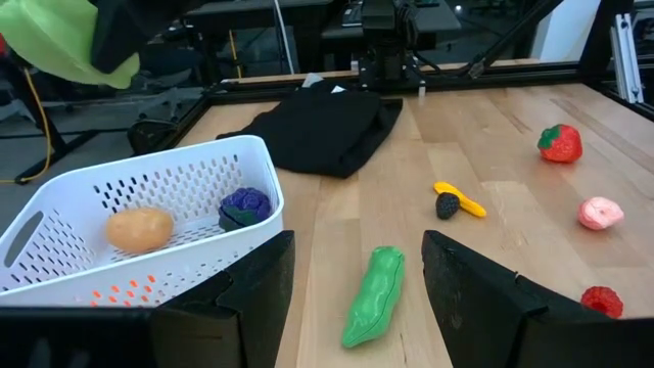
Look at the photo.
If a scanner moves across this frame right to left, which of the raspberry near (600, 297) or the green pea pod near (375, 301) gets scanned earlier?
the raspberry
Placing cropped thumbnails of the green pea pod and the raspberry side by side in their original left-to-right order, which would be at the left end, the green pea pod or the raspberry?
the green pea pod
